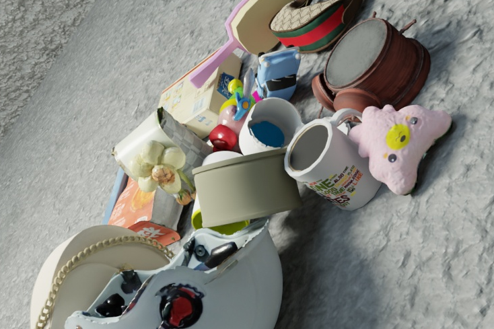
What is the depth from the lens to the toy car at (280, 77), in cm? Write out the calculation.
Opposite edges: (286, 48), (286, 100)
Real size across the line of sight: about 7.6 cm
Size in the image = 100 - 48 = 52 px
Focal length: about 620 px
Depth = focal length * real size / size in the image = 620 * 7.6 / 52 = 90.6 cm
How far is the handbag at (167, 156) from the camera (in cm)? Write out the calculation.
Opposite edges: (121, 140), (193, 198)
Real size across the line of sight: about 14.5 cm
Size in the image = sqrt((193 - 121)^2 + (198 - 140)^2) = 92 px
Depth = focal length * real size / size in the image = 620 * 14.5 / 92 = 97.7 cm
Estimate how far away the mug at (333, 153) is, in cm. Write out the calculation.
Opposite edges: (344, 108), (344, 209)
Real size across the line of sight: about 11.8 cm
Size in the image = 209 - 108 = 101 px
Depth = focal length * real size / size in the image = 620 * 11.8 / 101 = 72.4 cm
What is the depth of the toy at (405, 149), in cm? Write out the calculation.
Opposite edges: (442, 110), (392, 192)
Real size across the line of sight: about 10.4 cm
Size in the image = sqrt((442 - 392)^2 + (192 - 110)^2) = 96 px
Depth = focal length * real size / size in the image = 620 * 10.4 / 96 = 67.2 cm
